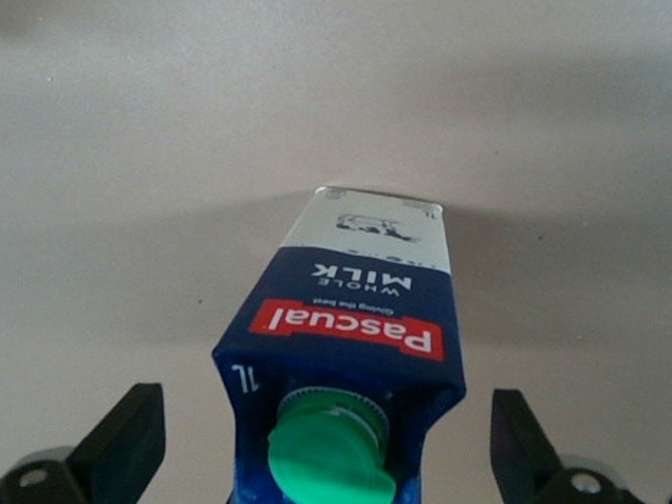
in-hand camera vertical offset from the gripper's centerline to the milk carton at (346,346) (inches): up by 1
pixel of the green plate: Green plate not found
